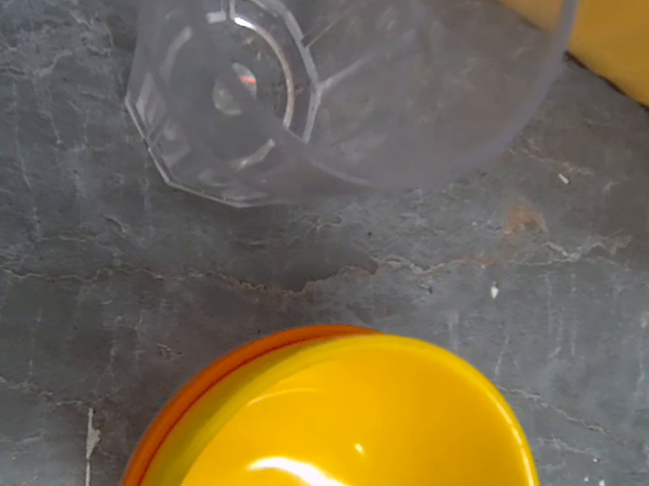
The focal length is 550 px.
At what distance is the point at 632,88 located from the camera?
0.253 meters

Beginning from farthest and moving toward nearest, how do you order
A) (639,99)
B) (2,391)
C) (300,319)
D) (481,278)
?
(639,99) > (481,278) > (300,319) > (2,391)

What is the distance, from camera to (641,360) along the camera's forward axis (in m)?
0.279

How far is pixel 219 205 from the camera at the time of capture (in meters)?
0.185

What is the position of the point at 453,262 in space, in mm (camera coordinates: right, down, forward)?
(46, 9, 231)

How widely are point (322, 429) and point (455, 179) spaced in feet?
0.359

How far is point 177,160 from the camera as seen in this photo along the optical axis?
179mm

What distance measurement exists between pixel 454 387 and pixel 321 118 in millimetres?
101

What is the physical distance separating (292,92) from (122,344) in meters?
0.098

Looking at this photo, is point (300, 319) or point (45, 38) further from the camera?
point (300, 319)

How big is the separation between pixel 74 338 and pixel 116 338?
0.013 m

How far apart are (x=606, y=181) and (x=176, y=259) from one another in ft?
0.615

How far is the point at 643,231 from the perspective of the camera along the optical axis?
281mm

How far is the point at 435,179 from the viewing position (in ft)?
0.748

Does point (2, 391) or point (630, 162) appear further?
point (630, 162)

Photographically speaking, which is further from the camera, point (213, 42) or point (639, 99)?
point (639, 99)

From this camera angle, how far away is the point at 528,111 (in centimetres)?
24.7

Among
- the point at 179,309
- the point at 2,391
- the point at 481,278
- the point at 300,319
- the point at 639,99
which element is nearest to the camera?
the point at 2,391

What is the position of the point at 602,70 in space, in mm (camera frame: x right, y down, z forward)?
(97, -56, 249)

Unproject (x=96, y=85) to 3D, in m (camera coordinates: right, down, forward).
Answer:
(-0.071, -0.045, 0.168)

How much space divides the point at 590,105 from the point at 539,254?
0.061 m

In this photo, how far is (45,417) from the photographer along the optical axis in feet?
0.496

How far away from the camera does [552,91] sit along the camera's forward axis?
260mm
